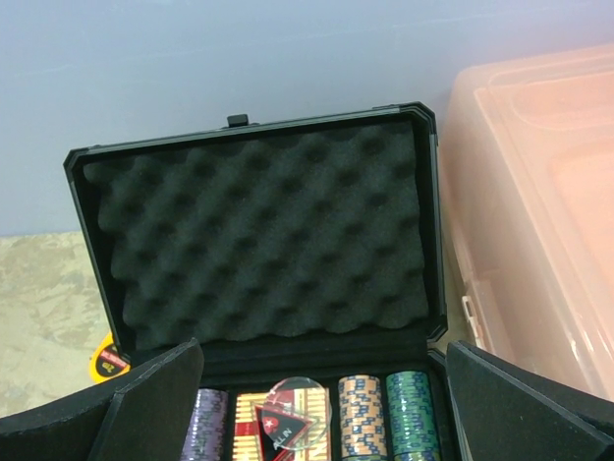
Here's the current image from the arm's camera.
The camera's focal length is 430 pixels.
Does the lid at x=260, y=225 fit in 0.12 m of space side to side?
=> no
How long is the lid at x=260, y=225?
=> That's around 0.318 m.
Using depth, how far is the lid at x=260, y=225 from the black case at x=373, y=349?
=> ~0.157 m
